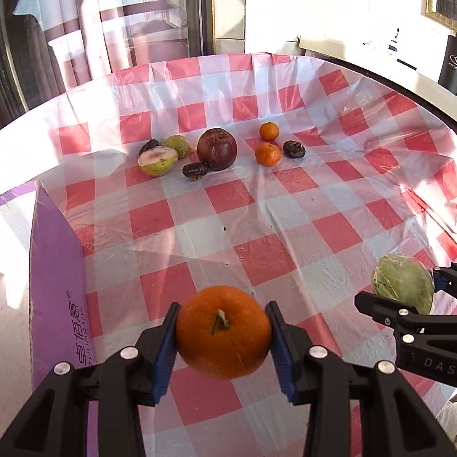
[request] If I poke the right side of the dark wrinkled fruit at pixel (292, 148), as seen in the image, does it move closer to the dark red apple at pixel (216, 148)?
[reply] Yes
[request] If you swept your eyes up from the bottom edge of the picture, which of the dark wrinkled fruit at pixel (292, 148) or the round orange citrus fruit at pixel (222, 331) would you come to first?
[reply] The round orange citrus fruit
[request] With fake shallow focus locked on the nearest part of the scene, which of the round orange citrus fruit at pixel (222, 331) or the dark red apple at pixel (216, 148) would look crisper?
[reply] The round orange citrus fruit
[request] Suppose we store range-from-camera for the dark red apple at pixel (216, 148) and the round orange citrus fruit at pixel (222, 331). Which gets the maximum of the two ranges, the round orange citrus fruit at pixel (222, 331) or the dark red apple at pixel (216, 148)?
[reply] The dark red apple
